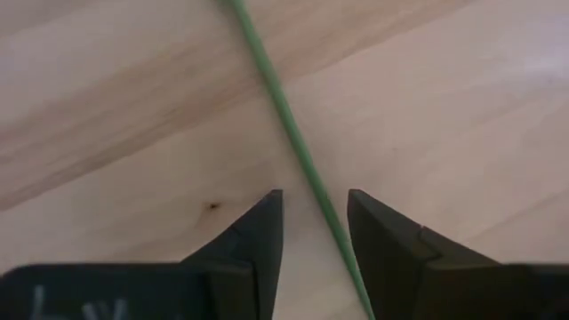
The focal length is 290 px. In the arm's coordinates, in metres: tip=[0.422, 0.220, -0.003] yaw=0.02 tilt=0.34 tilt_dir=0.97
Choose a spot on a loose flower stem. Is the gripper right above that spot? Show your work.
Loose flower stem: pixel (291, 131)
Where the gripper would land: (308, 205)
Gap right in the image ≈ -0.007 m
Gap up in the image ≈ 0.028 m
Image right, in the arm's axes = (cos(yaw), sin(yaw)) = (cos(0.02), sin(0.02)) = (1.000, 0.020)
Image up, in the arm's axes = (-sin(yaw), cos(yaw)) = (-0.020, 1.000)
Move = gap right × image right + gap up × image up = -0.007 × (1.000, 0.020) + 0.028 × (-0.020, 1.000) = (-0.008, 0.028) m
New position = tip + move = (0.422, 0.220) + (-0.008, 0.028) = (0.414, 0.248) m
Distance to move = √((-0.008)² + 0.028²) = 0.029 m
Lined up (within 0.02 m)? 0.029 ≥ 0.02, so no
